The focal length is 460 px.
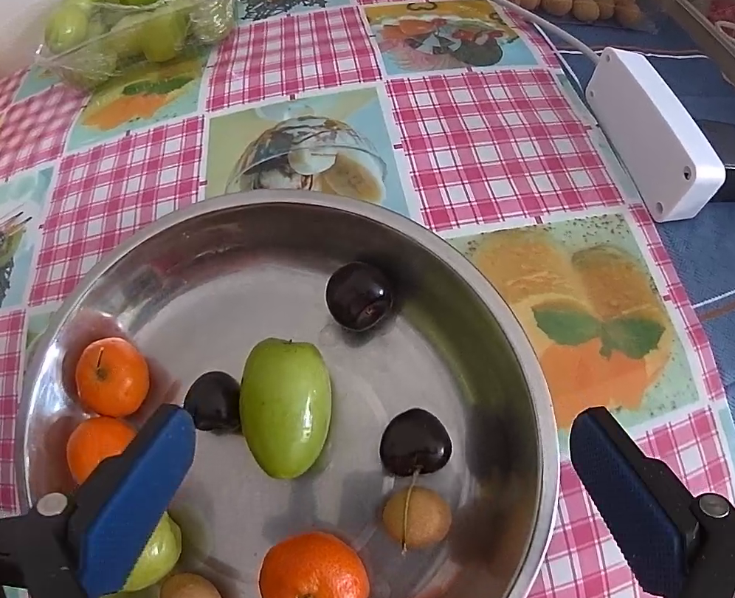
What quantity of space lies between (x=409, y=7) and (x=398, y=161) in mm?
189

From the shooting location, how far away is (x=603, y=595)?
14.6 centimetres

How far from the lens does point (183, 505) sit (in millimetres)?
177

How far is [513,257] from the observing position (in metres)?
0.220

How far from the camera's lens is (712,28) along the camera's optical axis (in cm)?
31.4

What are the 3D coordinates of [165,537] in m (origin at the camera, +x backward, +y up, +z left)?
(-0.150, -0.096, 0.080)

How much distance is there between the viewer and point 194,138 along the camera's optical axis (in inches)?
10.58

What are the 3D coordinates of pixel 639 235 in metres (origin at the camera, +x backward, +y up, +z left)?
(-0.221, 0.034, -0.153)

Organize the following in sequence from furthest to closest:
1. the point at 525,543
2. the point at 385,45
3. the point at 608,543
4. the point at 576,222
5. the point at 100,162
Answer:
the point at 385,45 → the point at 100,162 → the point at 576,222 → the point at 608,543 → the point at 525,543

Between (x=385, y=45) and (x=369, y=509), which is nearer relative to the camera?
(x=369, y=509)

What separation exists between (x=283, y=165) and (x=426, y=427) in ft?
0.553

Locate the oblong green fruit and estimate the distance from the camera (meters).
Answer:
(285,407), 0.162 meters

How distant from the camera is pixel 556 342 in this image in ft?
0.654

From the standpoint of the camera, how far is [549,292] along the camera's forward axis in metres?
0.210

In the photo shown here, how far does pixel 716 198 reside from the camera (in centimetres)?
22.3

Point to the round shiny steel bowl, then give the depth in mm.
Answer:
[482, 290], 177 mm

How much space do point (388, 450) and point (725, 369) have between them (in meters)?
0.182

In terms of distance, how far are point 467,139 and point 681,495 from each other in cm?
23.1
